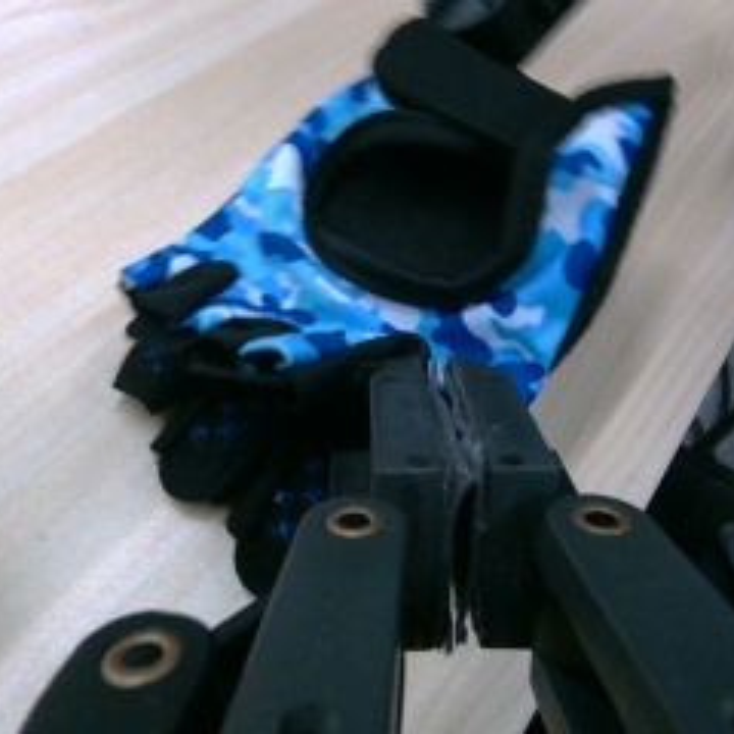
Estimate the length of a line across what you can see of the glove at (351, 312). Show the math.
Physical span ≈ 12.3 cm
Endpoints: (162, 478), (611, 85)
Span in the image = √((611 - 162)² + (478 - 85)²) = 597 px
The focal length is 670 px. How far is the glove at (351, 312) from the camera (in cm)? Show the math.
Distance = focal length × physical span / span in the image = 670 × 12.3 / 597 = 13.8 cm
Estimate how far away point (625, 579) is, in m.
0.06
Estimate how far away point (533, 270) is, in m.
0.13
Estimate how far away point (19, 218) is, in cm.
18.2
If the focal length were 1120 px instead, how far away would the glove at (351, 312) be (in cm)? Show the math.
Distance = focal length × physical span / span in the image = 1120 × 12.3 / 597 = 23.1 cm
